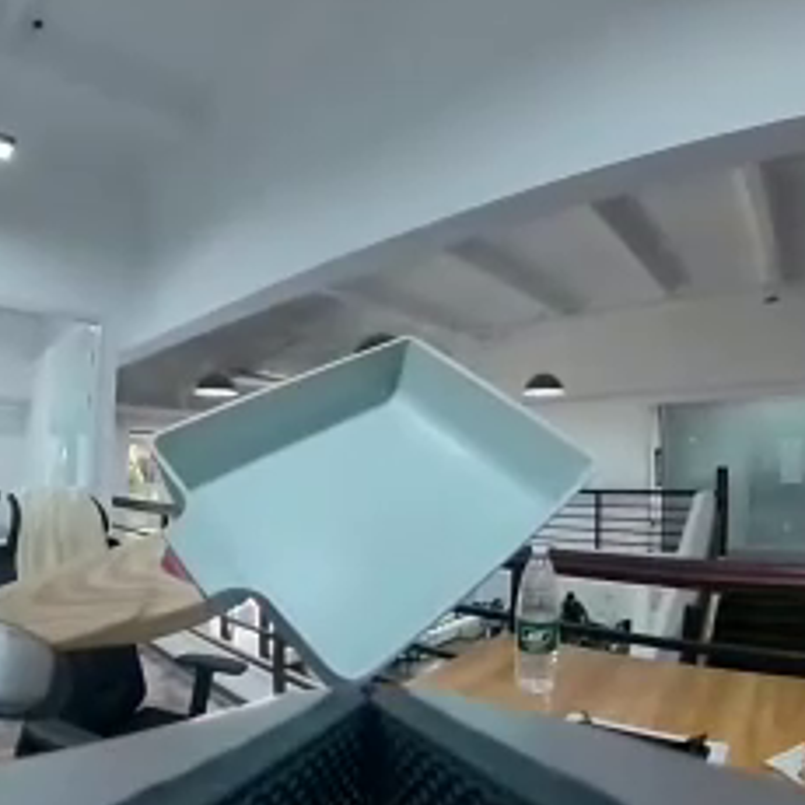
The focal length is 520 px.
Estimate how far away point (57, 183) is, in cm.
332.4
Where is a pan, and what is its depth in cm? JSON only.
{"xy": [365, 488], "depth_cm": 29.8}
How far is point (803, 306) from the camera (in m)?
5.118
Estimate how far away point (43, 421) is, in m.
3.550
